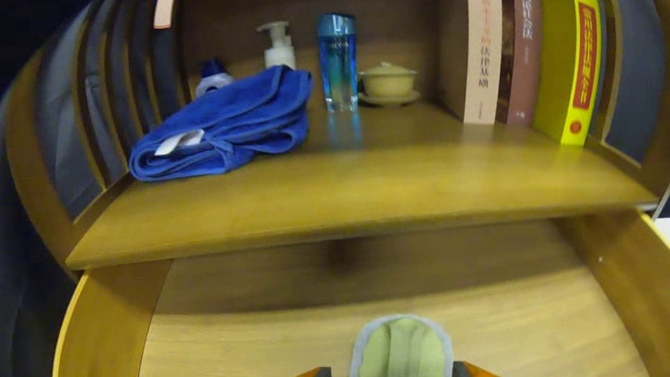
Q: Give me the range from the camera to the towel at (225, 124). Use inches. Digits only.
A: 10.3
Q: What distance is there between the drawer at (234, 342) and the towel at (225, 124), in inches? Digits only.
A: 9.0
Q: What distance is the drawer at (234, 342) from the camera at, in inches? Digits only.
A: 8.9
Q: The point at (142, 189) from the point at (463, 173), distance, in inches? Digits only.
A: 12.3
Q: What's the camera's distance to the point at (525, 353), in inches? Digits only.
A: 6.6
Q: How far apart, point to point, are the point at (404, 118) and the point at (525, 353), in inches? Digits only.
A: 12.6
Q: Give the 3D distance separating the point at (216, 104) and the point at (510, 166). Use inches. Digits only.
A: 11.0
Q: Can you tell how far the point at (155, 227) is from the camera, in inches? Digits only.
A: 7.8
